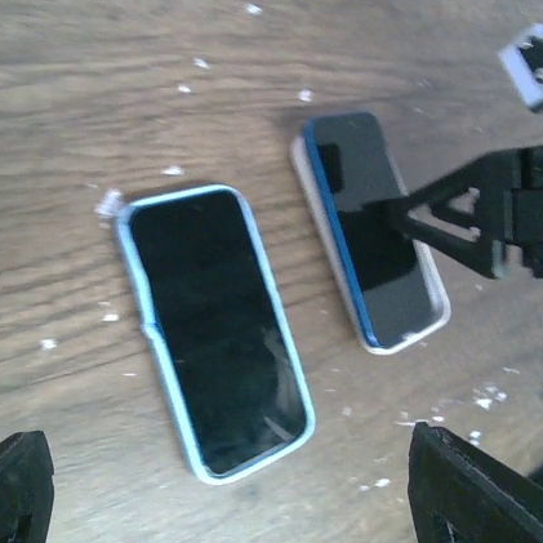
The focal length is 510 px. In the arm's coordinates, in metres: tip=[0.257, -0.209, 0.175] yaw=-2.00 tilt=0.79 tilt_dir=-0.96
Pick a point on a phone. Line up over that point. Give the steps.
Phone: pixel (214, 325)
Going straight down, the gripper lands at: (71, 418)
Gap right in the picture ~ 0.070 m
Gap up in the picture ~ 0.046 m
Picture right, in the arm's axes = (cos(yaw), sin(yaw)) = (cos(-2.00), sin(-2.00)) = (-0.416, -0.909)
Picture up, in the arm's axes = (-sin(yaw), cos(yaw)) = (0.909, -0.416)
Move = gap right * picture right + gap up * picture up = 0.070 * (-0.416, -0.909) + 0.046 * (0.909, -0.416) = (0.013, -0.083) m
New position = tip + move = (0.257, -0.209) + (0.013, -0.083) = (0.270, -0.292) m
Length of the move = sqrt(0.013**2 + (-0.083)**2) = 0.084 m
Lined up before moving (within 0.02 m)? 0.084 >= 0.02, so no
